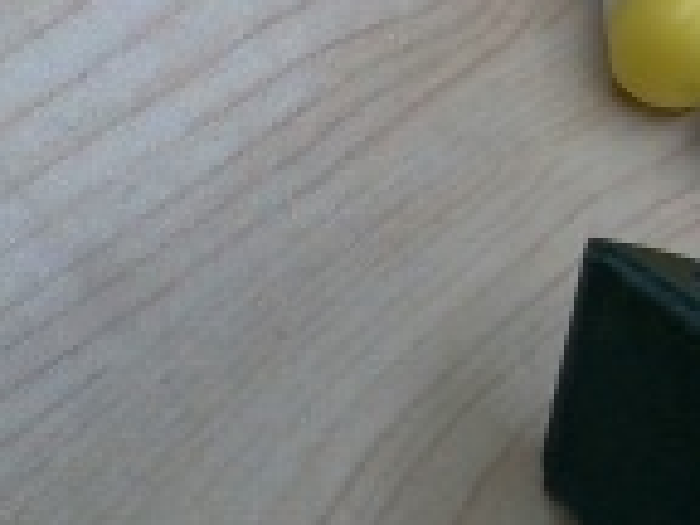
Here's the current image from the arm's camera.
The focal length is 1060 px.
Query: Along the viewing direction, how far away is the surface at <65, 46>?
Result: around 11.9 cm
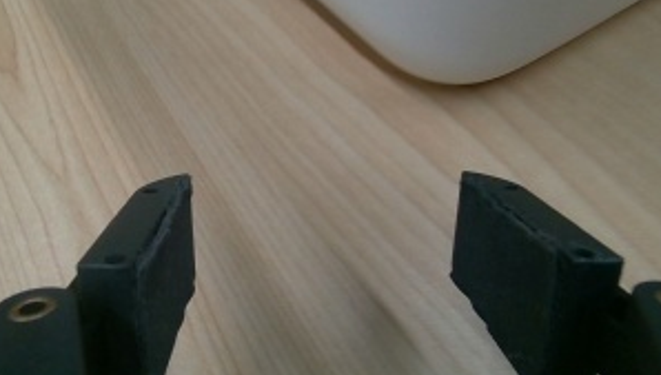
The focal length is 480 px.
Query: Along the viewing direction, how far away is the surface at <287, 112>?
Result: around 15.8 cm
